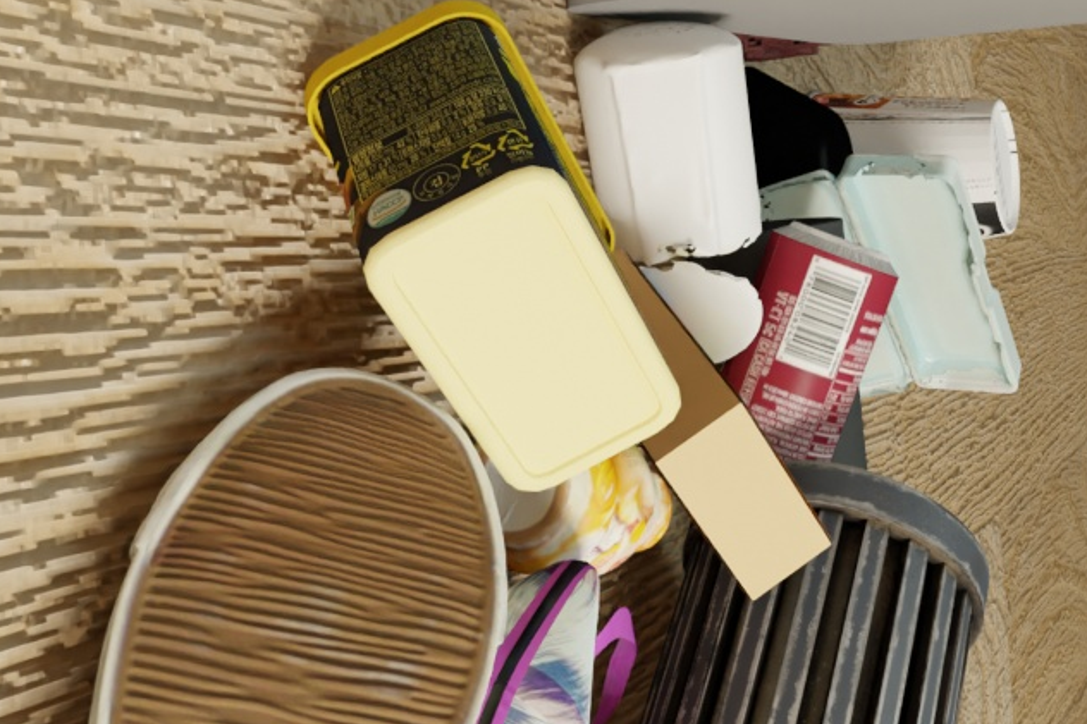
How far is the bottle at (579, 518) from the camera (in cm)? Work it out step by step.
Edges: (497, 507), (673, 507)
True size ≈ 6.9 cm
Apparent size = 673 − 497 = 176 px
Focal length ≈ 1580 px
Depth = focal length × true size ÷ apparent size = 1580 × 6.9 ÷ 176 = 61.9 cm
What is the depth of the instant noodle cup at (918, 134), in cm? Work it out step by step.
Edges: (815, 99), (1007, 106)
True size ≈ 12.5 cm
Apparent size = √((1007 − 815)² + (106 − 99)²) = 192 px
Depth = focal length × true size ÷ apparent size = 1580 × 12.5 ÷ 192 = 102.9 cm
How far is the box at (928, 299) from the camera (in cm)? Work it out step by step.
Edges: (852, 155), (936, 389)
True size ≈ 14.3 cm
Apparent size = √((936 − 852)² + (389 − 155)²) = 249 px
Depth = focal length × true size ÷ apparent size = 1580 × 14.3 ÷ 249 = 90.7 cm
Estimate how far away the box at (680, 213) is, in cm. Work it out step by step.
Edges: (673, 22), (714, 362)
True size ≈ 15.5 cm
Apparent size = √((714 − 673)² + (362 − 22)²) = 342 px
Depth = focal length × true size ÷ apparent size = 1580 × 15.5 ÷ 342 = 71.6 cm
